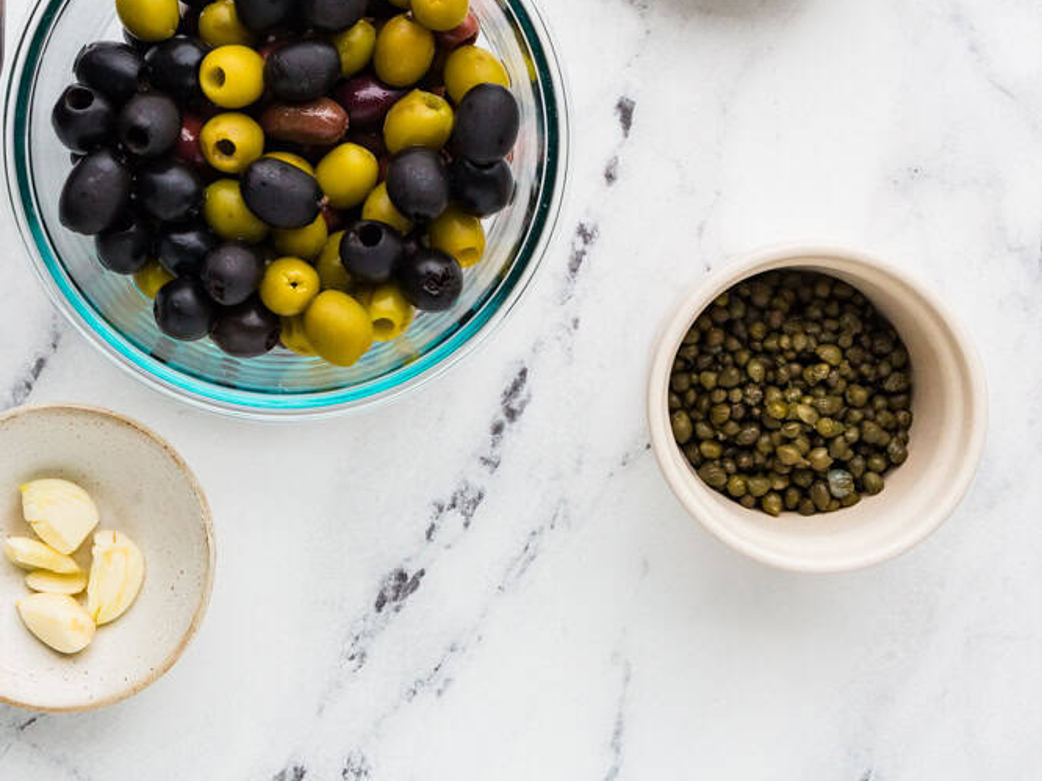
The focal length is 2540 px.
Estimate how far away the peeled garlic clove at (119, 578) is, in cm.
84.7
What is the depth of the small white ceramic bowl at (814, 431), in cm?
83.9
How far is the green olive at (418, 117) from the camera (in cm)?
76.3
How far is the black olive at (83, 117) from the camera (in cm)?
76.1
